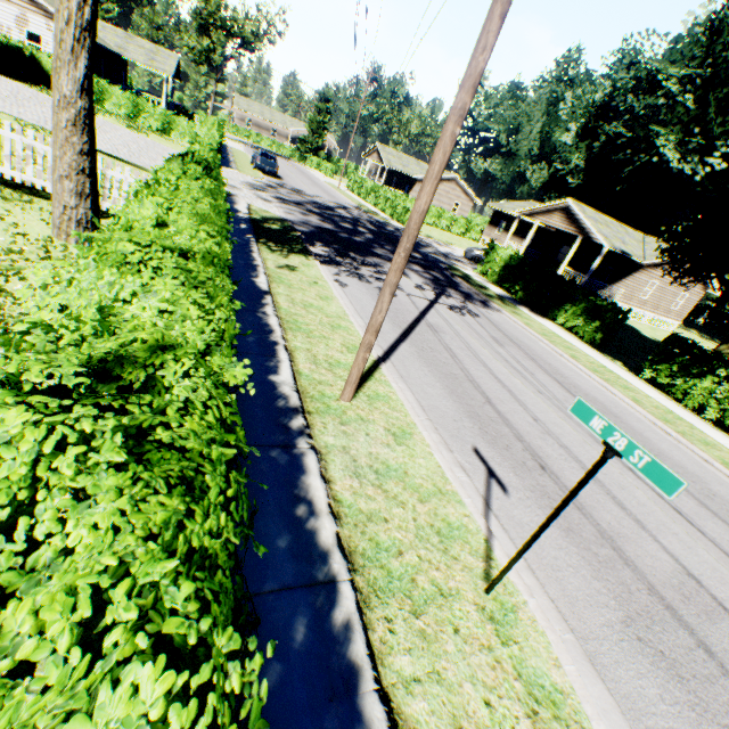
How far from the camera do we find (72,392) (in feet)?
7.26

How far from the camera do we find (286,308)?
8.52 meters

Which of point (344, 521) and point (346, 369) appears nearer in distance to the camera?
point (344, 521)

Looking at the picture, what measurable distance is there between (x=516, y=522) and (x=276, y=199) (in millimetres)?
21716

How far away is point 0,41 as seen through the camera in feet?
81.7

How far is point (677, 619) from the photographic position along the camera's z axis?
15.2ft

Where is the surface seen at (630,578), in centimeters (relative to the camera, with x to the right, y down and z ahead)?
(365, 293, 500)

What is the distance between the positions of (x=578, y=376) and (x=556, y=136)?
75468mm

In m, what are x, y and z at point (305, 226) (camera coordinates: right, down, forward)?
(-2.90, -6.84, 18.02)

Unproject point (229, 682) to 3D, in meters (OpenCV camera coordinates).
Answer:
(-0.43, 1.01, 1.16)

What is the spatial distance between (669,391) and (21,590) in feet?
62.2

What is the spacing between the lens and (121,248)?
3439 millimetres

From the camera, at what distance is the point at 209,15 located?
4116 centimetres

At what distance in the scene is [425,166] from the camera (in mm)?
54281

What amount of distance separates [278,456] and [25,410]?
3097 mm

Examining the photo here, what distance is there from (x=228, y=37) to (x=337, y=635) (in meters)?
62.0

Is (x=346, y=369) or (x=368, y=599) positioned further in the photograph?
(x=346, y=369)

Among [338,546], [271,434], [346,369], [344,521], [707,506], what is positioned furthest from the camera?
[707,506]

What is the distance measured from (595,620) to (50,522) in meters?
5.36

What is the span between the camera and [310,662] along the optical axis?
2861mm

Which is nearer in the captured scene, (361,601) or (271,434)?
(361,601)

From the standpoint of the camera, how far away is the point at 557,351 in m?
13.9

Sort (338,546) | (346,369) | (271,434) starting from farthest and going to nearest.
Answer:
(346,369) → (271,434) → (338,546)
